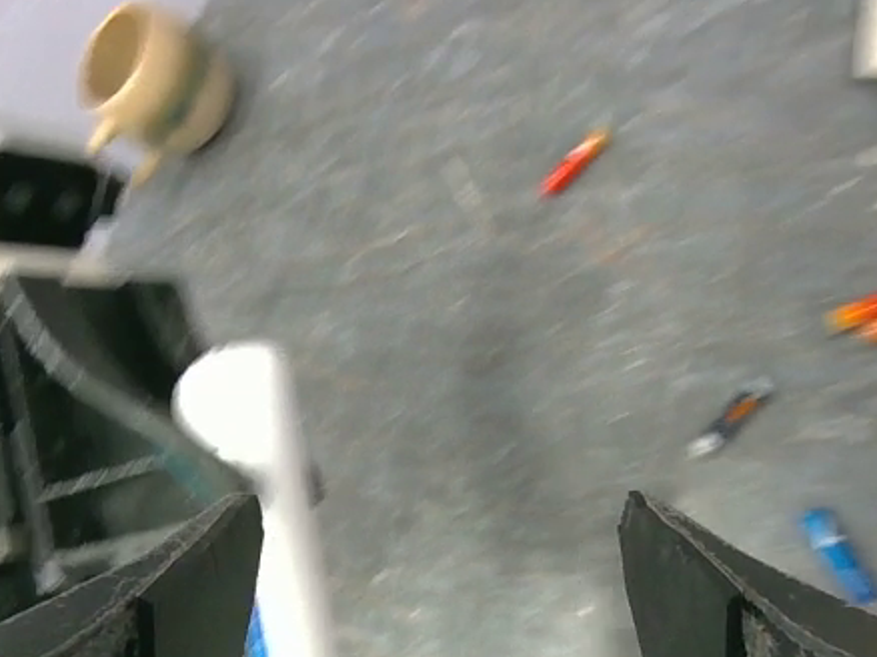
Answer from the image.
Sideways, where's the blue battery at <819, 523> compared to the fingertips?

right: 6.2 in

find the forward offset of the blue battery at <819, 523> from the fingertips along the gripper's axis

3.5 in

